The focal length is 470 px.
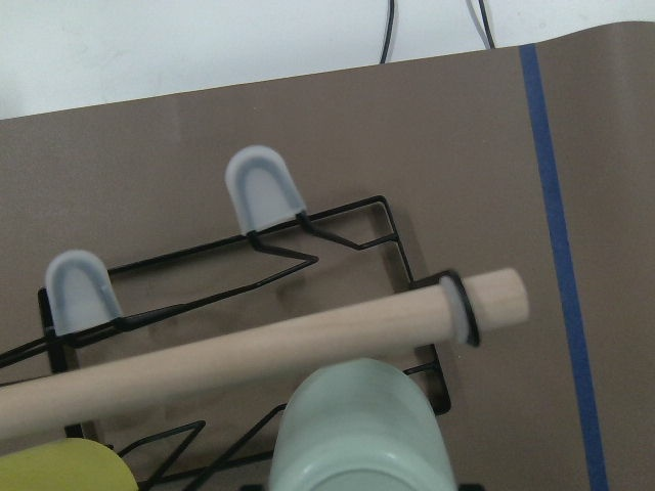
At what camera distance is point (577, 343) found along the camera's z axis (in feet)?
0.922

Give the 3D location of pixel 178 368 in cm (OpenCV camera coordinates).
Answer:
(-3.7, 3.0, 11.9)

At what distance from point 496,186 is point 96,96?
14.38 inches

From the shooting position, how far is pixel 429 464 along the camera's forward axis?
0.141m

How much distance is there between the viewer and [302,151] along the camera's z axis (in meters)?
0.310

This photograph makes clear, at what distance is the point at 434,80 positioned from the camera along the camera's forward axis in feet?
1.004

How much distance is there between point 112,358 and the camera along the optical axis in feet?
1.006

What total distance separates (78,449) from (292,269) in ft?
0.483

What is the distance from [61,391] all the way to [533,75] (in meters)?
0.304

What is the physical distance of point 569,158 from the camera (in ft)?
0.959

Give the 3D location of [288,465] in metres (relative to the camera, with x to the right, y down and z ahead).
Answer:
(-0.012, 0.065, 0.141)

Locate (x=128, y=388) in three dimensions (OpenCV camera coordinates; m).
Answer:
(-0.050, 0.035, 0.120)

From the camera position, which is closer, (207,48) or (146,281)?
(146,281)

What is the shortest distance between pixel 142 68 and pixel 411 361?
0.357 metres

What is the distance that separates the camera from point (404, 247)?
29.7 cm

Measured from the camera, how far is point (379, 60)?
41.9cm

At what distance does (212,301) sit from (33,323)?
123 millimetres

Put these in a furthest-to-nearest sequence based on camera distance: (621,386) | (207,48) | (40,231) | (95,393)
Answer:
(207,48), (40,231), (621,386), (95,393)

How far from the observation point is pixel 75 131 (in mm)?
328

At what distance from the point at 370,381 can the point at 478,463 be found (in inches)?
5.75

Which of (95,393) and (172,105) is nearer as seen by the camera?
(95,393)

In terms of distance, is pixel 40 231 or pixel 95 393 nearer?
pixel 95 393

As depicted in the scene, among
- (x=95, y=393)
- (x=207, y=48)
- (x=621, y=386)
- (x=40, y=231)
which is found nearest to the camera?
(x=95, y=393)
